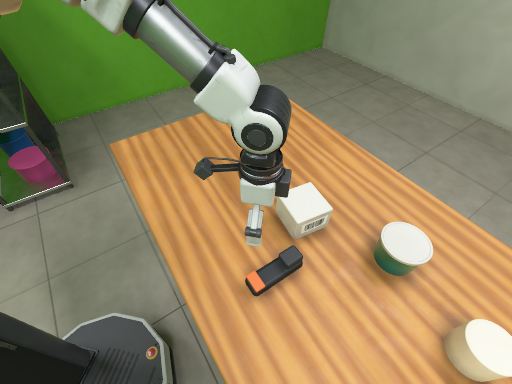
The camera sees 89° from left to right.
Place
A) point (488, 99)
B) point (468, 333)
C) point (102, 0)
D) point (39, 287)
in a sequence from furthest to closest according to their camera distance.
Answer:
1. point (488, 99)
2. point (39, 287)
3. point (468, 333)
4. point (102, 0)

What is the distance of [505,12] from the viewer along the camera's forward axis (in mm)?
2298

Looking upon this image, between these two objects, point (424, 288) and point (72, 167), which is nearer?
point (424, 288)

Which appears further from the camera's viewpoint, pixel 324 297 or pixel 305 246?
pixel 305 246

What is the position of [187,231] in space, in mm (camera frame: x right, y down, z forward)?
(-207, 119, 791)

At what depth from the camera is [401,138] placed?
8.313ft

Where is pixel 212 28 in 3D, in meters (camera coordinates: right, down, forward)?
(-0.493, -1.854, 2.969)

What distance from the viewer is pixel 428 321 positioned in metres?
0.625

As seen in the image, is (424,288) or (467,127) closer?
(424,288)

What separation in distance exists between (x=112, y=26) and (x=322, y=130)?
3.236 feet

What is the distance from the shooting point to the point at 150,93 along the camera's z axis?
3.029 metres

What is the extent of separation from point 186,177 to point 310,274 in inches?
21.20

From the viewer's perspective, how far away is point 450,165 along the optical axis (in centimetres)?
228.0

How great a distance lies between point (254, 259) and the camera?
73.0 cm

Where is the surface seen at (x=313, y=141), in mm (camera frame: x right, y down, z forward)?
(238, -209, 1084)

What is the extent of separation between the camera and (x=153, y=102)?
9.716 feet

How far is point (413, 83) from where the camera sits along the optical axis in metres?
3.185

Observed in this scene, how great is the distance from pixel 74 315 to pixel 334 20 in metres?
4.394

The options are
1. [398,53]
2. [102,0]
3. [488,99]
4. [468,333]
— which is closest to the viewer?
[102,0]

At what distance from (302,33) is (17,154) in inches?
141.57

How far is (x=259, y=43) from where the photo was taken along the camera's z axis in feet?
11.234

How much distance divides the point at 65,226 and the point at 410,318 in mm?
2103

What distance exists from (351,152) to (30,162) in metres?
2.244
